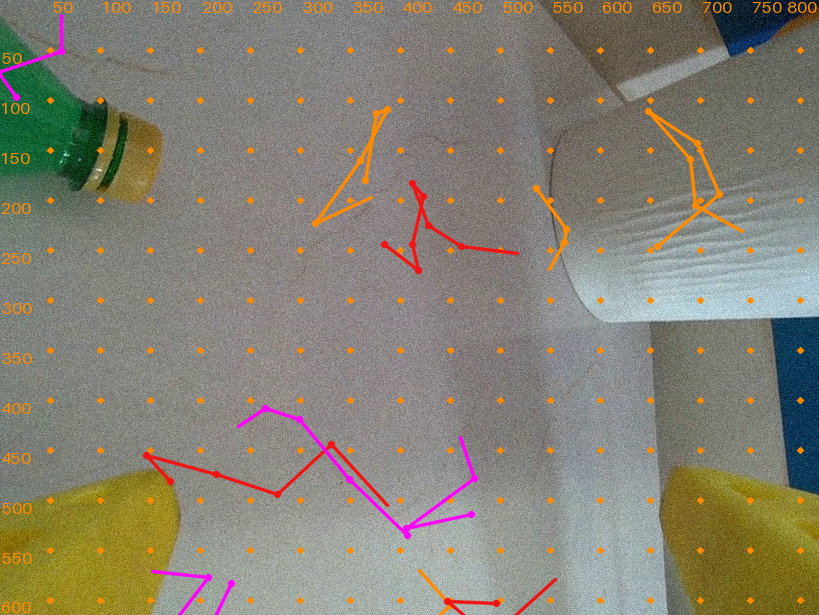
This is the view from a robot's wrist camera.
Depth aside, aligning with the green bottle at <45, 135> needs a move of 0.110 meters left and 0.054 meters up.
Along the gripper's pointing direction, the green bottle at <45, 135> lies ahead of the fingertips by 0.085 meters.
